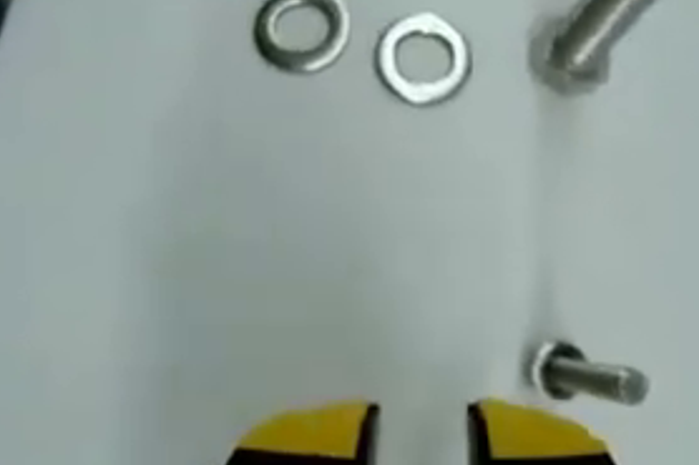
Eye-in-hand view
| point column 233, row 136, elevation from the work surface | 0.000 metres |
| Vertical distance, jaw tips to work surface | 0.039 metres |
